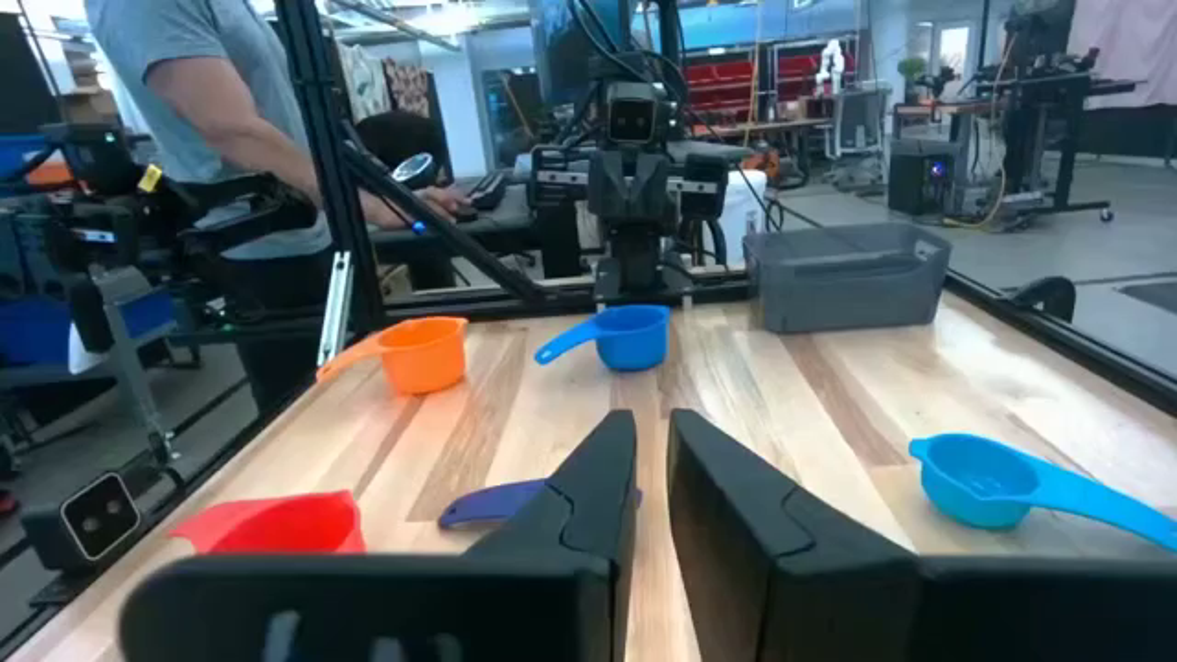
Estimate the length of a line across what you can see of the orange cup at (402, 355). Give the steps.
Actual span ≈ 13.1 cm
Edges: (337, 355), (464, 355)
Span in pixels = 464 - 337 = 127 px
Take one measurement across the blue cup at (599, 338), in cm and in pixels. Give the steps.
Actual span ≈ 10.8 cm
Edges: (554, 338), (666, 338)
Span in pixels = 666 - 554 = 112 px
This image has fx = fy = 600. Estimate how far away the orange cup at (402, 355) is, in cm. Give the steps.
Depth = focal length · actual span / span in pixels = 600 · 13.1 / 127 = 61.9 cm
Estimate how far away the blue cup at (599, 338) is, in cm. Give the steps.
Depth = focal length · actual span / span in pixels = 600 · 10.8 / 112 = 57.9 cm
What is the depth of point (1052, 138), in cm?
415.3
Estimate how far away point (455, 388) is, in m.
0.579
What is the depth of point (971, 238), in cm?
389.8
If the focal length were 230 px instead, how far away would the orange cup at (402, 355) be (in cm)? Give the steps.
Depth = focal length · actual span / span in pixels = 230 · 13.1 / 127 = 23.7 cm
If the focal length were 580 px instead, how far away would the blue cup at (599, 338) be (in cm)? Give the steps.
Depth = focal length · actual span / span in pixels = 580 · 10.8 / 112 = 55.9 cm
